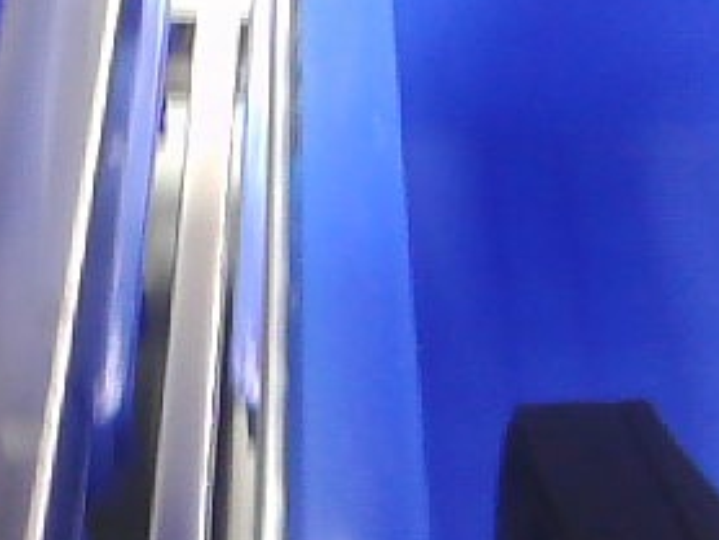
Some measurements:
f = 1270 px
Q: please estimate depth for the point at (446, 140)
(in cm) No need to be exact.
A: 40 cm
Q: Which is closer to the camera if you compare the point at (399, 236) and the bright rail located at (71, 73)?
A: the point at (399, 236)
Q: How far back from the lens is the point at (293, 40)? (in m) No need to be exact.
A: 0.20 m
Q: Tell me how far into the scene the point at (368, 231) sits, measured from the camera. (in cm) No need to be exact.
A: 18 cm
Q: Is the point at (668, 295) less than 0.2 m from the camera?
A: nope
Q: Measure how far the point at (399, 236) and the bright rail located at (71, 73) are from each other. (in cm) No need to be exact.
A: 21 cm
